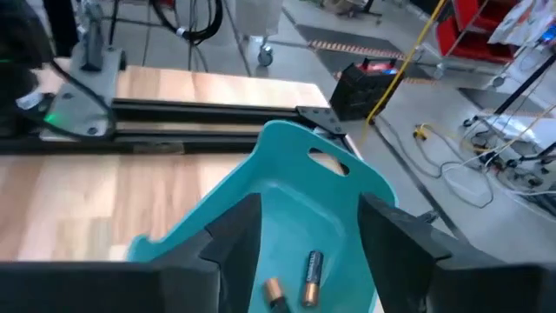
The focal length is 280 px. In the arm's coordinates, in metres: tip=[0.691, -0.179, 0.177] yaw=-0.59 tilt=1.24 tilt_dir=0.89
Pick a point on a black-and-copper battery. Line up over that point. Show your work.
Black-and-copper battery: at (309, 292)
Going straight down, the gripper lands: below the image
Error right in the image ≈ 0.055 m
Error up in the image ≈ 0.037 m
Image right, in the arm's axes = (cos(yaw), sin(yaw)) = (cos(-0.59), sin(-0.59)) = (0.831, -0.556)
Image up, in the arm's axes = (-sin(yaw), cos(yaw)) = (0.556, 0.831)
Move = error right * image right + error up * image up = 0.055 * (0.831, -0.556) + 0.037 * (0.556, 0.831) = (0.066, 0.000) m
Target = tip + move = (0.691, -0.179) + (0.066, 0.000) = (0.757, -0.179) m
Distance to move = sqrt(0.066^2 + 0.000^2) = 0.066 m
Lined up already (within 0.02 m)? 0.066 >= 0.02, so no
